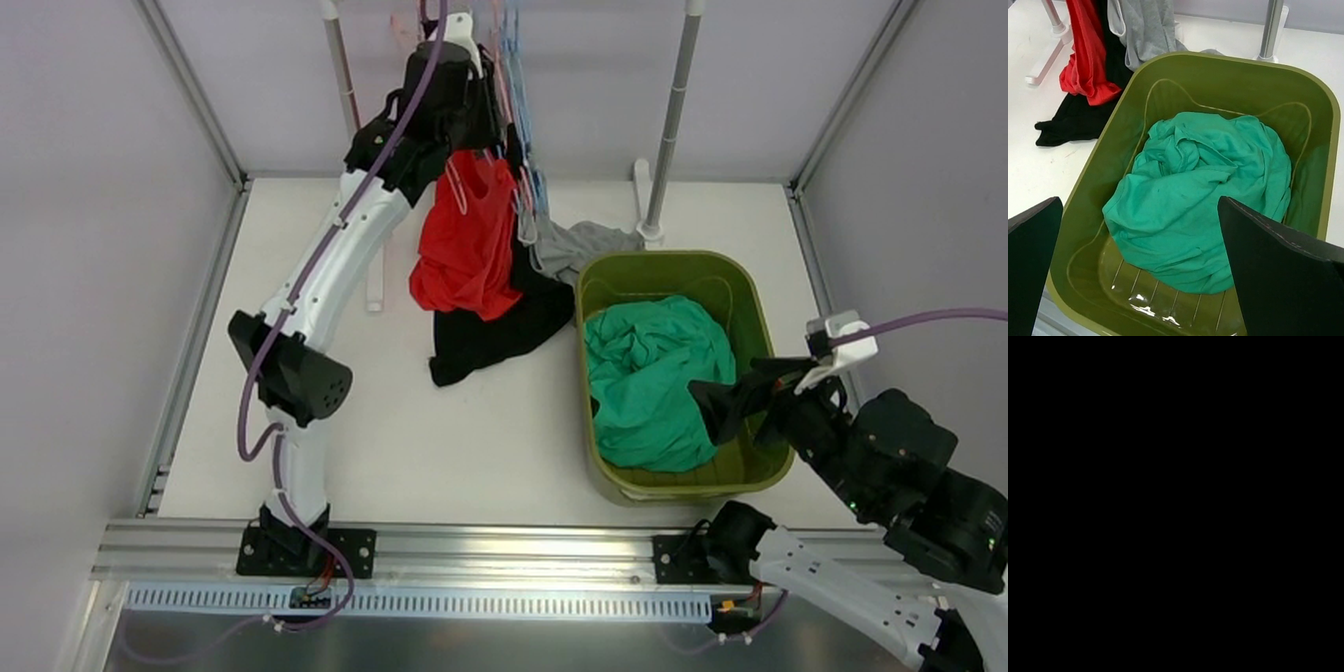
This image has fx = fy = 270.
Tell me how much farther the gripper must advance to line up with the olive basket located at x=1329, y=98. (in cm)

20.1 cm

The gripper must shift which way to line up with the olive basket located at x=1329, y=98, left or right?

right

